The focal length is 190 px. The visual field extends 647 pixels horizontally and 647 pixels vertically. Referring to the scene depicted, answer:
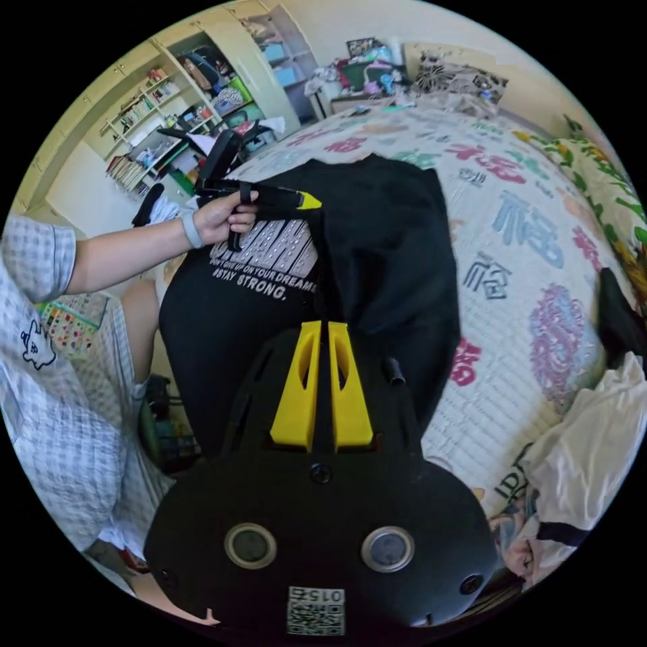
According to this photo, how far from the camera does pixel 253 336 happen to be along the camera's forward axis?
0.727 feet

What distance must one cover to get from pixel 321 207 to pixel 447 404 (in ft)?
0.978

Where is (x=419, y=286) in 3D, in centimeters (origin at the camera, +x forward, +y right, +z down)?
(16.1, 8.8, -4.0)

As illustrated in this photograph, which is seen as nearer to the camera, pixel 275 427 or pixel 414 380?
pixel 275 427

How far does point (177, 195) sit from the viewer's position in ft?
4.151

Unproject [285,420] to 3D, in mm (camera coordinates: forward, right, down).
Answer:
(64, -14, 33)

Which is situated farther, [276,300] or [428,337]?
[276,300]

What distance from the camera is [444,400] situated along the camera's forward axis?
139 millimetres

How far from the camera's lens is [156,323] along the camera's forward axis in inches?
15.00

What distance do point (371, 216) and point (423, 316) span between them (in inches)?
5.87

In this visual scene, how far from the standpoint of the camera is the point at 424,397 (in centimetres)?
14.1

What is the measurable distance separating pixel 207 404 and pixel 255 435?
213mm

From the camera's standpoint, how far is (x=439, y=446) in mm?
127

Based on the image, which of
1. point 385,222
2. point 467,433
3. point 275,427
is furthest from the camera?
point 385,222

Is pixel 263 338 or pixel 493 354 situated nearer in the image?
pixel 493 354

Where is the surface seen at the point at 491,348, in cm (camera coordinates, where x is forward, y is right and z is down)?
(13.7, 15.7, 1.8)

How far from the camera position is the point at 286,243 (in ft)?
0.857

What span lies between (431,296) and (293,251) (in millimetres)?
186

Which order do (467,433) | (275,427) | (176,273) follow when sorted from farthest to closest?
(176,273), (467,433), (275,427)

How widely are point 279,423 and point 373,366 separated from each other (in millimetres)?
48

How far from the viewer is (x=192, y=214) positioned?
231mm

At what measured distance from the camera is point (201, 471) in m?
0.041

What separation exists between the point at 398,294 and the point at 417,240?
6.8 cm
